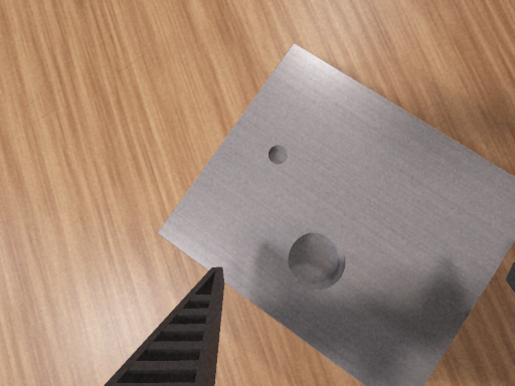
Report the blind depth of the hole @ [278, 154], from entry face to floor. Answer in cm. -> About 0.7 cm.
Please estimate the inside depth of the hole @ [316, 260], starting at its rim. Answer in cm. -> About 1.7 cm.
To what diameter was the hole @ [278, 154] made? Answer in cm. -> About 0.8 cm.
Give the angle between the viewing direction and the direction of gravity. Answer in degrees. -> About 8°.
